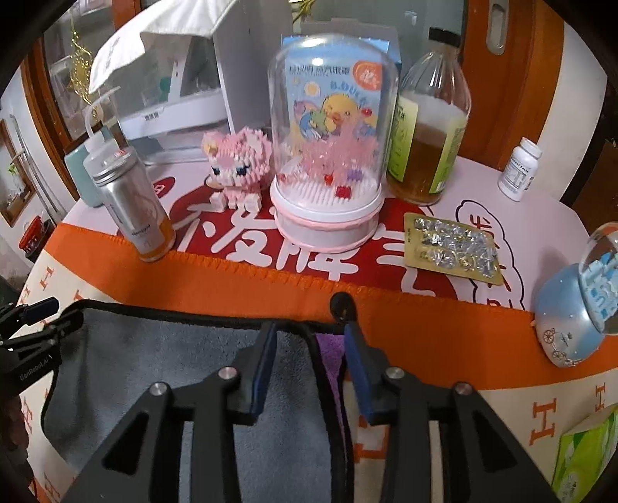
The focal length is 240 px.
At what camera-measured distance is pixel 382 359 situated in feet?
0.271

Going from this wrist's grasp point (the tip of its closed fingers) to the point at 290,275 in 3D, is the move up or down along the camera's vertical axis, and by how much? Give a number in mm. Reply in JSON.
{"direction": "up", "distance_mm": 29}

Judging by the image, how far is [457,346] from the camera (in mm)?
157

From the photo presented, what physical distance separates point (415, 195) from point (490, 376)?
19.9cm

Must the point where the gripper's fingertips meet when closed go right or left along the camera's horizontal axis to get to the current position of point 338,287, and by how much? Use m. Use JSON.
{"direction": "right", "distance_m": 0.022}

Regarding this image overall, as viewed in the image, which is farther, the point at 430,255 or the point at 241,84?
the point at 241,84

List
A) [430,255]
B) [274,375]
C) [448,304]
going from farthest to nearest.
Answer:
[430,255] > [448,304] > [274,375]

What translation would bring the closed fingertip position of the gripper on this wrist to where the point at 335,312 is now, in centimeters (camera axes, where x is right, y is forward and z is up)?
(1.7, 4.4, 0.2)

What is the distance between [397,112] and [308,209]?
0.442 feet

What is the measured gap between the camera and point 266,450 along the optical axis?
4.38 inches

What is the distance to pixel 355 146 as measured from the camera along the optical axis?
0.542 feet

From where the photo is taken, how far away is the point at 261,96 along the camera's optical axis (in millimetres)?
272

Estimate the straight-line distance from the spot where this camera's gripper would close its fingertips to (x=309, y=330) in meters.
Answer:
0.021

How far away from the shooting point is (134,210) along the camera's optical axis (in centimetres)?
16.3

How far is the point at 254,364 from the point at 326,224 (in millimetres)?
129

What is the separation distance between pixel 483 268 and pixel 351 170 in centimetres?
16.2

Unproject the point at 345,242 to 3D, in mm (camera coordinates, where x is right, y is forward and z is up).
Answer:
(31, 203, 20)

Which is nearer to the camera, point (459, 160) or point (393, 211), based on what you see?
point (393, 211)

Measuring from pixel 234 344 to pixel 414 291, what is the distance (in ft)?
0.491

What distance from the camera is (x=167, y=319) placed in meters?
0.165

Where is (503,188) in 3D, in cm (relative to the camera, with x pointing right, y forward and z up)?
(31.3, 27.1, 12.5)

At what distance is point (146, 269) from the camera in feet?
0.681

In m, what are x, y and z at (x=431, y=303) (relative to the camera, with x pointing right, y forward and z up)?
(0.102, 0.180, -0.032)

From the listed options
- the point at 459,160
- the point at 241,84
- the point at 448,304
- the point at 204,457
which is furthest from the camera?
the point at 459,160

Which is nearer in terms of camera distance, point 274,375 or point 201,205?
point 274,375

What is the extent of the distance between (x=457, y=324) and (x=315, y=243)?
143mm

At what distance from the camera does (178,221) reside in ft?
0.808
